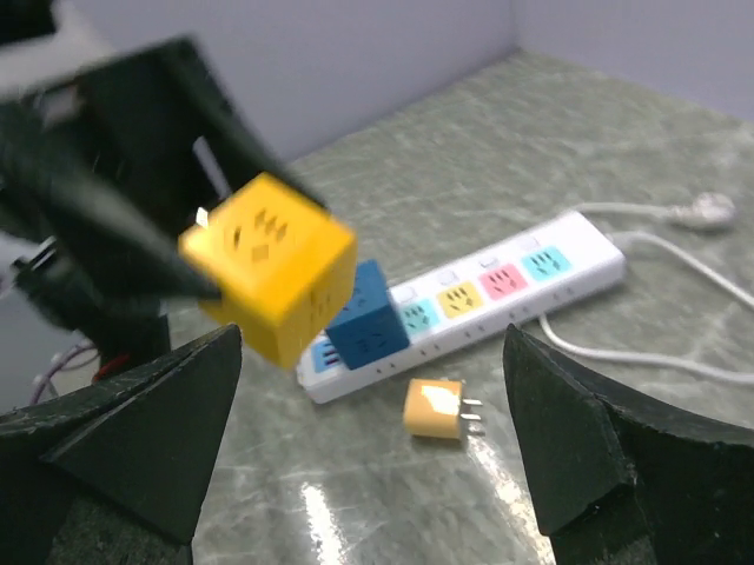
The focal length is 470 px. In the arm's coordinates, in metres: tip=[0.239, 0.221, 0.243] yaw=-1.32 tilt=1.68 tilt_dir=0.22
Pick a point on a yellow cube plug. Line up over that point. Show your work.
Yellow cube plug: pixel (278, 256)
Where the gripper would land: (476, 554)
Gap right in the image ≈ -0.044 m
Gap up in the image ≈ 0.056 m
Image right, in the arm's axes = (cos(yaw), sin(yaw)) = (cos(-1.32), sin(-1.32)) = (0.248, -0.969)
Image up, in the arm's axes = (-sin(yaw), cos(yaw)) = (0.969, 0.248)
Move = gap right * image right + gap up * image up = -0.044 * (0.248, -0.969) + 0.056 * (0.969, 0.248) = (0.043, 0.057) m
Goal = tip + move = (0.239, 0.221) + (0.043, 0.057) = (0.282, 0.278) m
Length of the move = sqrt(0.043^2 + 0.057^2) = 0.071 m
Lined up before moving (within 0.02 m)? 0.071 >= 0.02, so no
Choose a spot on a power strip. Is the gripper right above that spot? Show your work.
Power strip: pixel (559, 261)
Where the gripper would land: (476, 554)
Gap right in the image ≈ 0.108 m
Gap up in the image ≈ 0.215 m
Image right, in the arm's axes = (cos(yaw), sin(yaw)) = (cos(-1.32), sin(-1.32)) = (0.248, -0.969)
Image up, in the arm's axes = (-sin(yaw), cos(yaw)) = (0.969, 0.248)
Move = gap right * image right + gap up * image up = 0.108 * (0.248, -0.969) + 0.215 * (0.969, 0.248) = (0.235, -0.051) m
Goal = tip + move = (0.239, 0.221) + (0.235, -0.051) = (0.474, 0.170) m
Length of the move = sqrt(0.235^2 + (-0.051)^2) = 0.240 m
Lined up (within 0.02 m)? 0.240 >= 0.02, so no
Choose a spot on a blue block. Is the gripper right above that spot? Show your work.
Blue block: pixel (368, 332)
Where the gripper would land: (476, 554)
Gap right in the image ≈ -0.057 m
Gap up in the image ≈ 0.145 m
Image right, in the arm's axes = (cos(yaw), sin(yaw)) = (cos(-1.32), sin(-1.32)) = (0.248, -0.969)
Image up, in the arm's axes = (-sin(yaw), cos(yaw)) = (0.969, 0.248)
Move = gap right * image right + gap up * image up = -0.057 * (0.248, -0.969) + 0.145 * (0.969, 0.248) = (0.126, 0.091) m
Goal = tip + move = (0.239, 0.221) + (0.126, 0.091) = (0.365, 0.312) m
Length of the move = sqrt(0.126^2 + 0.091^2) = 0.155 m
Lined up (within 0.02 m)? 0.155 >= 0.02, so no
